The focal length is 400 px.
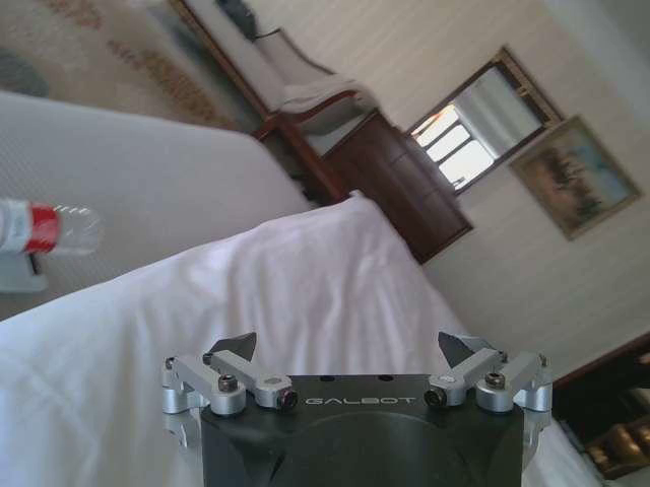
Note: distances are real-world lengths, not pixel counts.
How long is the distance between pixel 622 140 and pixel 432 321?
2.880 metres

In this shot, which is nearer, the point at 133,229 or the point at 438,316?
the point at 133,229

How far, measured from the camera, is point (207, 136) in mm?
1232

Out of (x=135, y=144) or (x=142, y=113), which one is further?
(x=142, y=113)

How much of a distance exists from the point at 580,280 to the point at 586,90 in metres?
1.509

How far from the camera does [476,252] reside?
3.466 meters

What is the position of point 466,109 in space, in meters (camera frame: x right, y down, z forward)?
(1.140, -1.140, 3.256)

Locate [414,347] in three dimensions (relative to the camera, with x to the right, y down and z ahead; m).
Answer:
(0.198, 0.224, 0.901)

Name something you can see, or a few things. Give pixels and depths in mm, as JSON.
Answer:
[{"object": "plastic bottle", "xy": [46, 226], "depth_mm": 485}]

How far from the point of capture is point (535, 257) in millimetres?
3357

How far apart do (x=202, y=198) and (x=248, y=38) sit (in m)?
3.002

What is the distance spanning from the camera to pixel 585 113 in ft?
10.126

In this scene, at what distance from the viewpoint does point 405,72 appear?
3.352m

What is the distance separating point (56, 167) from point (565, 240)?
356.8cm

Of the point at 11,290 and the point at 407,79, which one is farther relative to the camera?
the point at 407,79

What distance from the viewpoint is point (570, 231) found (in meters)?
3.255

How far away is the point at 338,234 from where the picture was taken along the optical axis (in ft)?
3.449

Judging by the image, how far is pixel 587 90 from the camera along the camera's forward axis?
3.058 m
